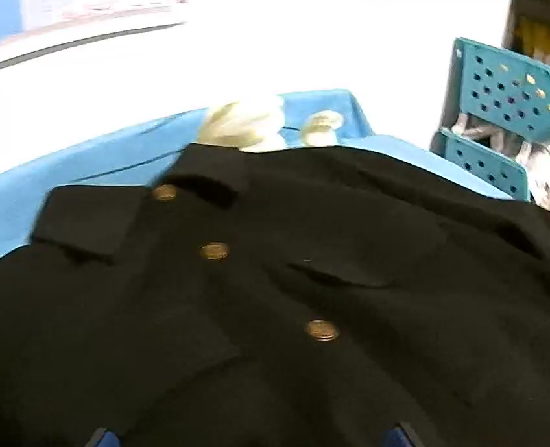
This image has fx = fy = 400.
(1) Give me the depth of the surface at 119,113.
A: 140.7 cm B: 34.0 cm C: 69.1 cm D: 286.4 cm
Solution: B: 34.0 cm
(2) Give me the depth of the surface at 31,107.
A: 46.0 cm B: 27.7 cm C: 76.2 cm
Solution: B: 27.7 cm
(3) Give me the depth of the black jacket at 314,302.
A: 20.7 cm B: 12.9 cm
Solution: A: 20.7 cm
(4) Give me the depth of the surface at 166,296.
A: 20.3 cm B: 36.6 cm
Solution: A: 20.3 cm
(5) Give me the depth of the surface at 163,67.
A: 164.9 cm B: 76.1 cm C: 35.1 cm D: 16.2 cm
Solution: C: 35.1 cm
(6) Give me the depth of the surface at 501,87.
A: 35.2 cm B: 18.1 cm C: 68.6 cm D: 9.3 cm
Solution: C: 68.6 cm
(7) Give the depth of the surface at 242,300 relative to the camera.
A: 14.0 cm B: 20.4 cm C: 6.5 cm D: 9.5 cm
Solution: B: 20.4 cm
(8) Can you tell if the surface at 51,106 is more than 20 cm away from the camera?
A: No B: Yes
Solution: B: Yes
